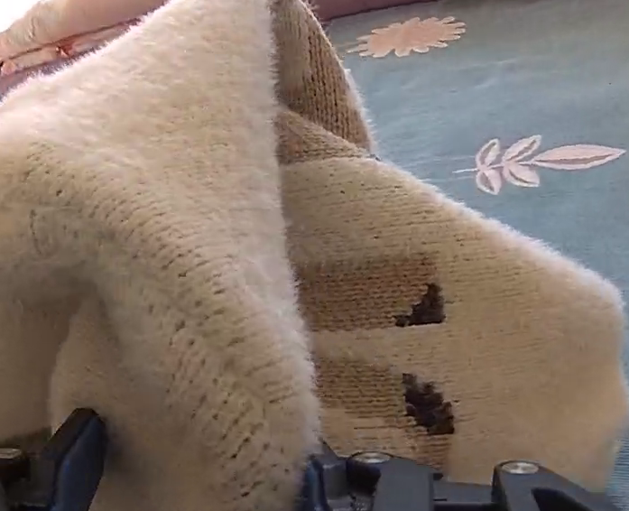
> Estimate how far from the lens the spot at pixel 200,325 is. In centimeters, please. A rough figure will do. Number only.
11
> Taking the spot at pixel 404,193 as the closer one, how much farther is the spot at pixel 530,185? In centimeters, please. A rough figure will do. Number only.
28
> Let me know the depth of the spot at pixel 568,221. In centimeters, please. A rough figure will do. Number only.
39
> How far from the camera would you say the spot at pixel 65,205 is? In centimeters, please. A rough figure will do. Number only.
10
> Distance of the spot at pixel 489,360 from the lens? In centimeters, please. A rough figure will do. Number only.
16
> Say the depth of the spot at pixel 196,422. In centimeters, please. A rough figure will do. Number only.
11
